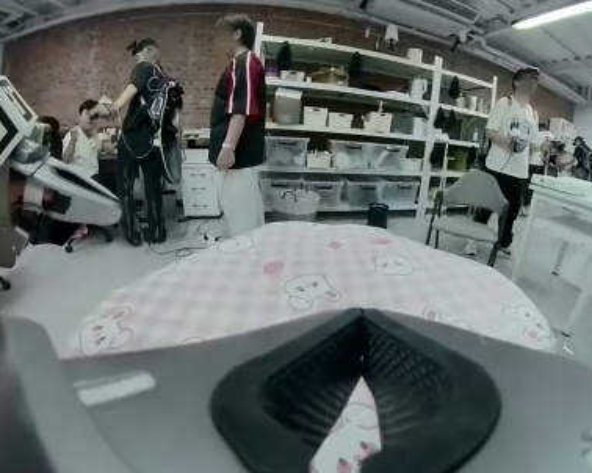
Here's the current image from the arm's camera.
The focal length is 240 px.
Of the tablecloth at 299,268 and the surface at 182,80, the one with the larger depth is the surface at 182,80.
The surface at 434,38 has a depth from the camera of 6.8 feet.
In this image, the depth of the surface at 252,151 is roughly 4.6 feet.
